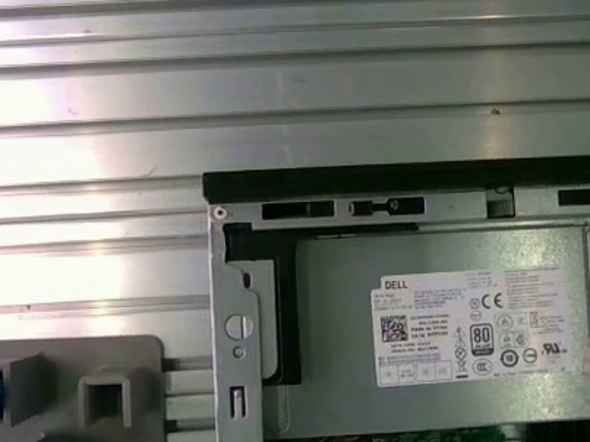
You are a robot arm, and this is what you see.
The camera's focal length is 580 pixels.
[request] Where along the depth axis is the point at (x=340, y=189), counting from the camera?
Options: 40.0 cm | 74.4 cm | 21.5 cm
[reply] 21.5 cm
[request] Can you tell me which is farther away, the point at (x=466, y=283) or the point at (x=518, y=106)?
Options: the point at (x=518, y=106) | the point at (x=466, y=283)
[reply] the point at (x=518, y=106)
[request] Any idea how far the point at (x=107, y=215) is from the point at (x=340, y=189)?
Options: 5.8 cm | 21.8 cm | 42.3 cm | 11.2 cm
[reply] 21.8 cm
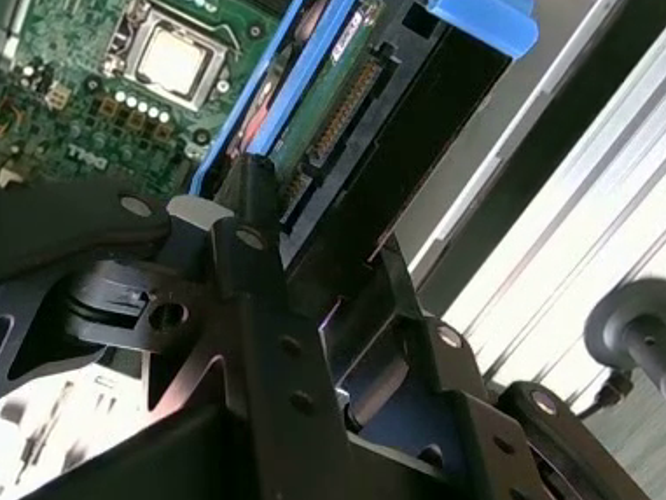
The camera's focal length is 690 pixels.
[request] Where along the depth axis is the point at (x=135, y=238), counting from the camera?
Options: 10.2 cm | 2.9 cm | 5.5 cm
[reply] 10.2 cm
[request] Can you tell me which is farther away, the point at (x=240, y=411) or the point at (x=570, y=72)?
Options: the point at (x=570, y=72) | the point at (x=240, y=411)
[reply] the point at (x=570, y=72)
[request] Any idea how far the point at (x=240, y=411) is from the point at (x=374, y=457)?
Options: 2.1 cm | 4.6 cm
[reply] 2.1 cm
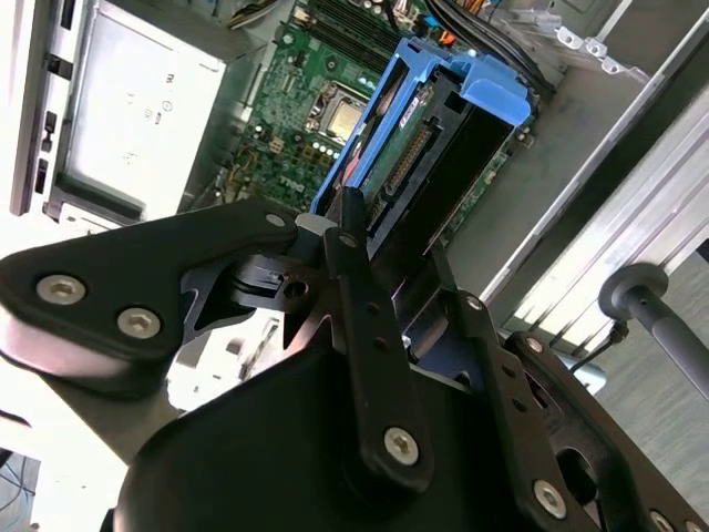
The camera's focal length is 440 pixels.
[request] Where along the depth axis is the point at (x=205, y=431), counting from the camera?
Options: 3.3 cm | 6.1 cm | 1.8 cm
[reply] 6.1 cm
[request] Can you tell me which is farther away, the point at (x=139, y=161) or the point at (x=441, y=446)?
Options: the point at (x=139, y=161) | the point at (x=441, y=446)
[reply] the point at (x=139, y=161)
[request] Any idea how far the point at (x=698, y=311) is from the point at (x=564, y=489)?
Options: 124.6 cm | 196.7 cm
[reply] 196.7 cm
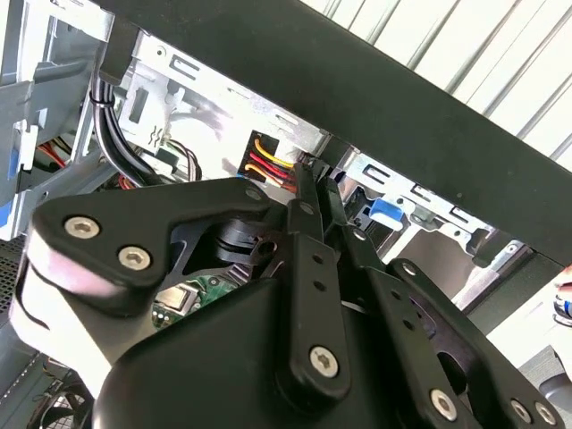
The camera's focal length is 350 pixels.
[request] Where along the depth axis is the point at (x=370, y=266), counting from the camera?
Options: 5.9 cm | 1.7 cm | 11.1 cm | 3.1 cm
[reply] 11.1 cm
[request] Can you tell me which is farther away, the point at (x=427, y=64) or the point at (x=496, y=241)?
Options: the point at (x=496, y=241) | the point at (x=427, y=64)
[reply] the point at (x=427, y=64)
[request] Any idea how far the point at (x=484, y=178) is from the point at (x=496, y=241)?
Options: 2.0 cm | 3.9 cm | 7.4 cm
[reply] 3.9 cm
